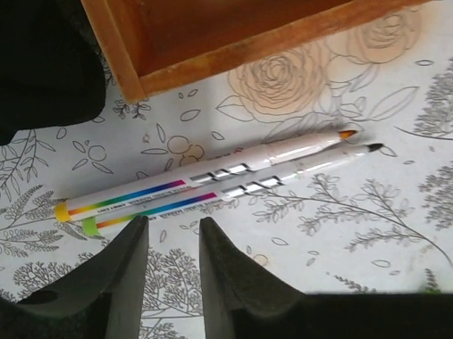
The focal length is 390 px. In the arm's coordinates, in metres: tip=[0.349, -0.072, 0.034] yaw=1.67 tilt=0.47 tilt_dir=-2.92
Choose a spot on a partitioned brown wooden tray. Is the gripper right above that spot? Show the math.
Partitioned brown wooden tray: at (192, 14)
Where the gripper would land: (176, 198)
Offset right in the image ~ 0.005 m
Offset up in the image ~ 0.075 m
Image right, in the arm's axes = (cos(yaw), sin(yaw)) = (cos(1.67), sin(1.67)) = (-0.099, 0.995)
Image up, in the arm's axes = (-sin(yaw), cos(yaw)) = (-0.995, -0.099)
Move = offset right * image right + offset up * image up = 0.005 * (-0.099, 0.995) + 0.075 * (-0.995, -0.099) = (-0.075, -0.002) m
Goal = tip + move = (0.349, -0.072) + (-0.075, -0.002) = (0.274, -0.074) m
Length of the move = sqrt((-0.075)**2 + (-0.002)**2) = 0.075 m
Lined up (within 0.02 m)? 0.075 >= 0.02, so no
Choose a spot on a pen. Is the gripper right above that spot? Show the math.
Pen: at (252, 159)
Where the gripper would land: (176, 198)
Offset right in the image ~ 0.032 m
Offset up in the image ~ 0.019 m
Image right, in the arm's axes = (cos(yaw), sin(yaw)) = (cos(1.67), sin(1.67)) = (-0.099, 0.995)
Image up, in the arm's axes = (-sin(yaw), cos(yaw)) = (-0.995, -0.099)
Move = offset right * image right + offset up * image up = 0.032 * (-0.099, 0.995) + 0.019 * (-0.995, -0.099) = (-0.022, 0.030) m
Goal = tip + move = (0.349, -0.072) + (-0.022, 0.030) = (0.327, -0.042) m
Length of the move = sqrt((-0.022)**2 + 0.030**2) = 0.037 m
Lined up (within 0.02 m)? 0.037 >= 0.02, so no
